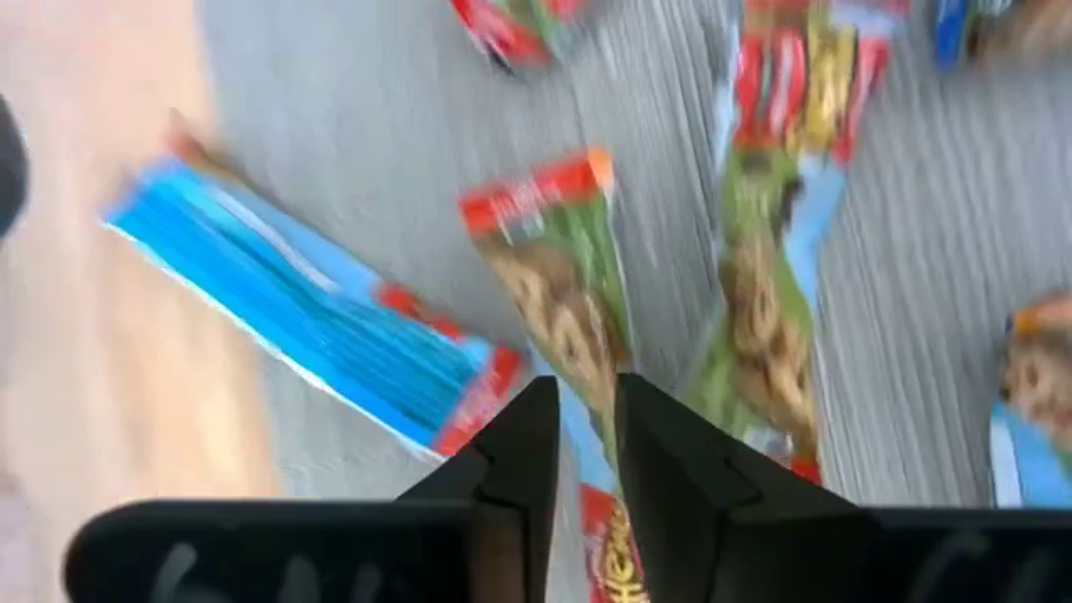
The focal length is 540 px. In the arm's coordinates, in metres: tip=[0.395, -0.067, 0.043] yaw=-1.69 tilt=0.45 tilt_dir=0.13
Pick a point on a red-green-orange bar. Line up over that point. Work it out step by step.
Red-green-orange bar: pixel (561, 287)
Spot straight below the gripper: (595, 389)
Error right in the picture ≈ -0.008 m
Error up in the picture ≈ 0.027 m
Picture right, in the arm's axes = (cos(yaw), sin(yaw)) = (cos(-1.69), sin(-1.69)) = (-0.119, -0.993)
Picture up, in the arm's axes = (-sin(yaw), cos(yaw)) = (0.993, -0.119)
Move = error right * picture right + error up * picture up = -0.008 * (-0.119, -0.993) + 0.027 * (0.993, -0.119) = (0.028, 0.005) m
New position = tip + move = (0.395, -0.067) + (0.028, 0.005) = (0.423, -0.062) m
Distance to move = sqrt(0.028^2 + 0.005^2) = 0.028 m
Lined up already (within 0.02 m)? 0.028 >= 0.02, so no
